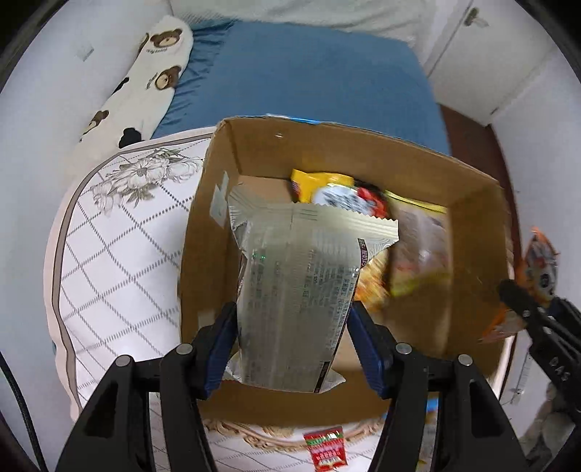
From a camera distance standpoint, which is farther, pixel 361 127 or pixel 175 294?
pixel 361 127

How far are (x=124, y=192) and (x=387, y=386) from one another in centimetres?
33.8

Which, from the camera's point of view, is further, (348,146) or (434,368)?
(348,146)

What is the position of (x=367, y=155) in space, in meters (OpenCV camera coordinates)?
(0.075, -0.090, 0.200)

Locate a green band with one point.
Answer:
(319, 440)

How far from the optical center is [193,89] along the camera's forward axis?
0.682m

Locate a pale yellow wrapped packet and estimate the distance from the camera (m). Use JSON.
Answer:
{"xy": [418, 247], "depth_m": 0.215}

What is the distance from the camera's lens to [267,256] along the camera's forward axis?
87 millimetres

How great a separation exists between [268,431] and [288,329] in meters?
0.278

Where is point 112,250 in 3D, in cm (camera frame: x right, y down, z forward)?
(-23.1, 0.6, 21.7)

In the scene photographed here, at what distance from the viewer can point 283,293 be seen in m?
0.091

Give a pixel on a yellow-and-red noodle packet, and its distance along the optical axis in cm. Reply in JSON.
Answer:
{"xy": [338, 194], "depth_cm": 24.1}

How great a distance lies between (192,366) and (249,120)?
0.588ft

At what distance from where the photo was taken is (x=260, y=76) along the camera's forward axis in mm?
692

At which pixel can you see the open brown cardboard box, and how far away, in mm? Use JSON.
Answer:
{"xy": [472, 225], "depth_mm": 233}

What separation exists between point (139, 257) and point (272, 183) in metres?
0.186

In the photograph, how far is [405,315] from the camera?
0.250 metres

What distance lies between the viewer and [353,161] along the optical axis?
0.697 feet

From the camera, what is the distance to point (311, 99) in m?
0.675

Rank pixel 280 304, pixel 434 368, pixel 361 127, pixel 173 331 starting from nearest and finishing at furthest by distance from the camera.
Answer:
pixel 434 368
pixel 280 304
pixel 173 331
pixel 361 127

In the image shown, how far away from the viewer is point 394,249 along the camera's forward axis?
23.3cm
